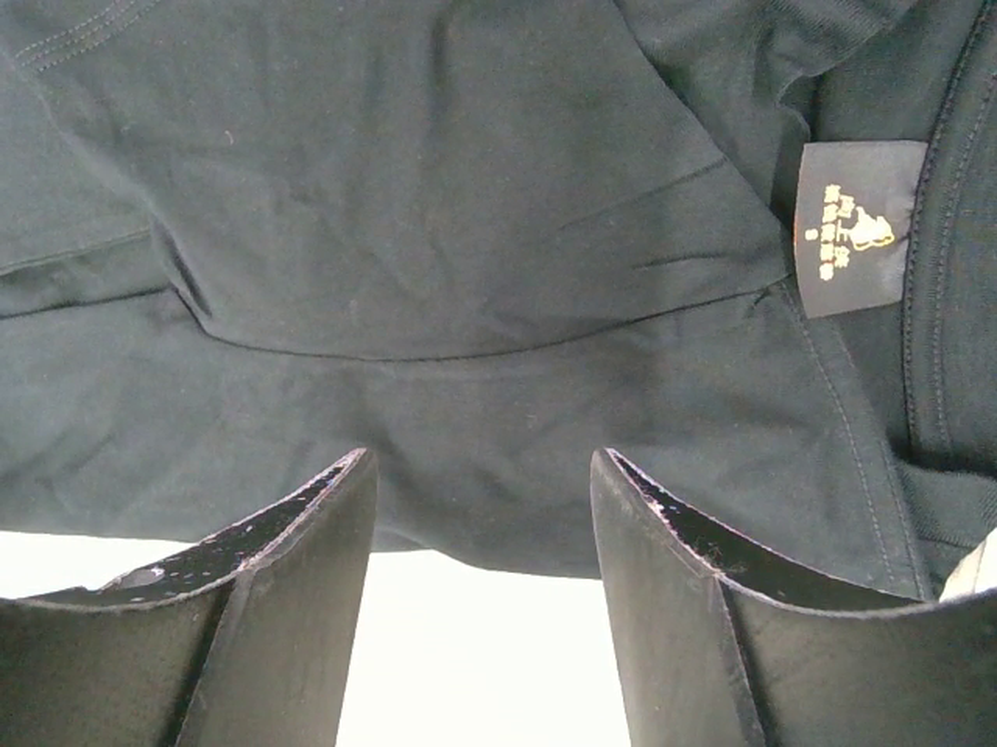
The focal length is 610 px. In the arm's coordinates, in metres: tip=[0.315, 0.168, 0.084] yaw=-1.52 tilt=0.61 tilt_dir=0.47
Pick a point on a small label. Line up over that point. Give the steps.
Small label: at (857, 193)
Spot straight below the gripper: (539, 377)
Gap right in the image ≈ 0.087 m
Gap up in the image ≈ 0.063 m
Image right, in the arm's axes = (cos(yaw), sin(yaw)) = (cos(-1.52), sin(-1.52)) = (0.051, -0.999)
Image up, in the arm's axes = (-sin(yaw), cos(yaw)) = (0.999, 0.051)
Move = gap right × image right + gap up × image up = 0.087 × (0.051, -0.999) + 0.063 × (0.999, 0.051) = (0.067, -0.084) m
Target = tip + move = (0.315, 0.168) + (0.067, -0.084) = (0.382, 0.084) m
Length of the move = √(0.067² + (-0.084)²) = 0.107 m
Lined up before the move (within 0.02 m)? 0.107 ≥ 0.02, so no
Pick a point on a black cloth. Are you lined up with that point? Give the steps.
Black cloth: at (465, 240)
Spot straight below the gripper: (539, 377)
Gap right in the image ≈ -0.026 m
Gap up in the image ≈ 0.045 m
Image right, in the arm's axes = (cos(yaw), sin(yaw)) = (cos(-1.52), sin(-1.52)) = (0.051, -0.999)
Image up, in the arm's axes = (-sin(yaw), cos(yaw)) = (0.999, 0.051)
Move = gap right × image right + gap up × image up = -0.026 × (0.051, -0.999) + 0.045 × (0.999, 0.051) = (0.044, 0.028) m
Target = tip + move = (0.315, 0.168) + (0.044, 0.028) = (0.359, 0.196) m
Length of the move = √(0.044² + 0.028²) = 0.052 m
Lined up (within 0.02 m)? 0.052 ≥ 0.02, so no
